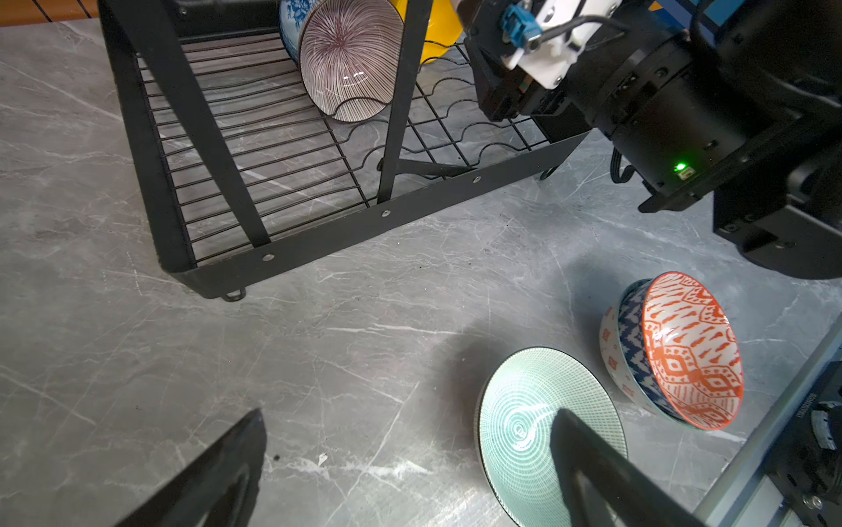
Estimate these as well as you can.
Does the tilted orange-white bowl seen at (692, 351) lie closer than 20 centimetres to the tips of the claw? True or false? Answer: False.
What's the forward offset of the mint bowl seen at (524, 411) from the fingertips along the tool axis in cm? Answer: Approx. 11.0 centimetres.
distance left right from fingers to the pinkish striped bowl seen at (349, 59) in cm? Answer: 6.3 centimetres to the left.
Figure out if the end effector must move up or down in its own image frame to point at the pinkish striped bowl seen at (349, 59). Answer: Up.
sideways offset the mint bowl seen at (524, 411) vs gripper
Report lengths in cm. Answer: 10.1 centimetres to the right.
